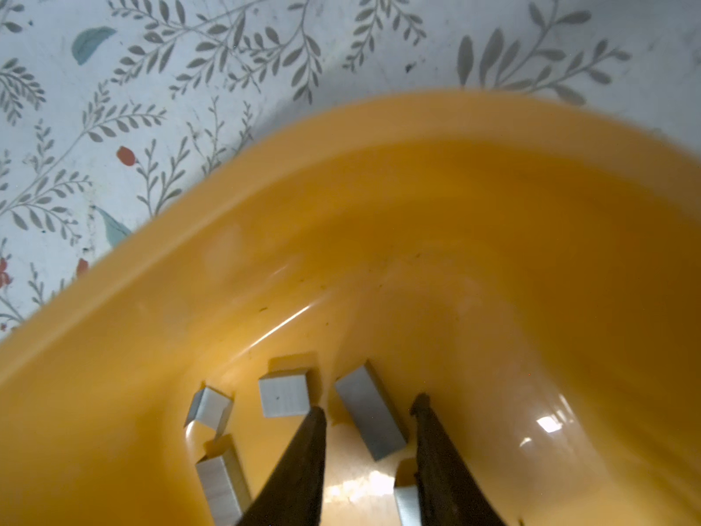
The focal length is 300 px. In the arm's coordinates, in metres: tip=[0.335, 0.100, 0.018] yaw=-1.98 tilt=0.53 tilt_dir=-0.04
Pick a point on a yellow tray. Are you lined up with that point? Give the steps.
Yellow tray: at (508, 300)
Where the gripper would land: (370, 421)
Error right in the picture ≈ 0.044 m
Error up in the picture ≈ 0.037 m
Picture right, in the arm's axes = (cos(yaw), sin(yaw)) = (cos(-1.98), sin(-1.98)) = (-0.398, -0.917)
Picture up, in the arm's axes = (-sin(yaw), cos(yaw)) = (0.917, -0.398)
Move = error right × picture right + error up × picture up = 0.044 × (-0.398, -0.917) + 0.037 × (0.917, -0.398) = (0.016, -0.055) m
New position = tip + move = (0.335, 0.100) + (0.016, -0.055) = (0.351, 0.045) m
Distance to move = √(0.016² + (-0.055)²) = 0.057 m
Lined up (within 0.02 m)? 0.057 ≥ 0.02, so no
